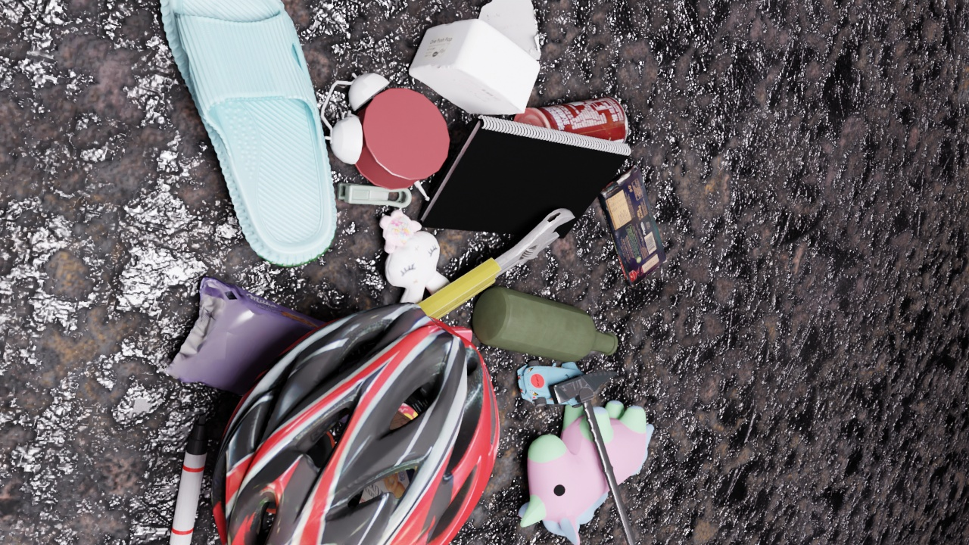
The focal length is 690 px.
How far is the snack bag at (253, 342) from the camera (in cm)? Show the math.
Endpoints: (202, 278), (322, 324)
Real span ≈ 12.6 cm
Span in the image = √((322 - 202)² + (324 - 278)²) = 129 px
Distance from the camera = focal length · real span / span in the image = 690 · 12.6 / 129 = 67.4 cm
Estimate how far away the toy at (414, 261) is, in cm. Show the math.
Endpoints: (398, 209), (421, 300)
Real span ≈ 10.1 cm
Span in the image = √((421 - 398)² + (300 - 209)²) = 94 px
Distance from the camera = focal length · real span / span in the image = 690 · 10.1 / 94 = 74.1 cm
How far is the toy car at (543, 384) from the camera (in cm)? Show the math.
Endpoints: (516, 372), (583, 373)
Real span ≈ 8.5 cm
Span in the image = √((583 - 516)² + (373 - 372)²) = 67 px
Distance from the camera = focal length · real span / span in the image = 690 · 8.5 / 67 = 87.5 cm
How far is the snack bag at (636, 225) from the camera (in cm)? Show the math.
Endpoints: (617, 178), (647, 274)
Real span ≈ 13.6 cm
Span in the image = √((647 - 617)² + (274 - 178)²) = 101 px
Distance from the camera = focal length · real span / span in the image = 690 · 13.6 / 101 = 92.9 cm
